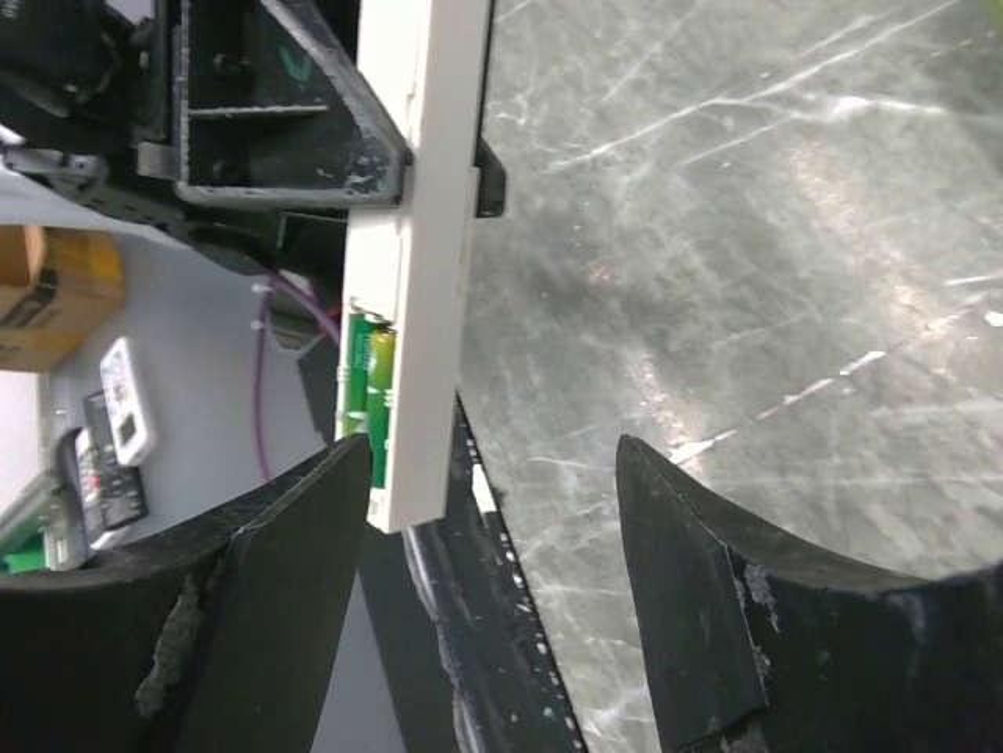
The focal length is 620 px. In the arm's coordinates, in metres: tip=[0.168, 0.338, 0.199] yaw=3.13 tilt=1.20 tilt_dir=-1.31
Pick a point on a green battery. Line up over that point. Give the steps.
Green battery: pixel (381, 341)
Where the gripper would land: (719, 487)
Error right in the image: about -0.026 m
Error up in the image: about 0.029 m
Image right, in the arm's axes = (cos(yaw), sin(yaw)) = (cos(3.13), sin(3.13)) = (-1.000, 0.012)
Image up, in the arm's axes = (-sin(yaw), cos(yaw)) = (-0.012, -1.000)
Move = error right * image right + error up * image up = -0.026 * (-1.000, 0.012) + 0.029 * (-0.012, -1.000) = (0.026, -0.029) m
New position = tip + move = (0.168, 0.338) + (0.026, -0.029) = (0.194, 0.309) m
Length of the move = sqrt(0.026^2 + (-0.029)^2) = 0.039 m
Lined up to begin with (within 0.02 m)? 0.039 >= 0.02, so no
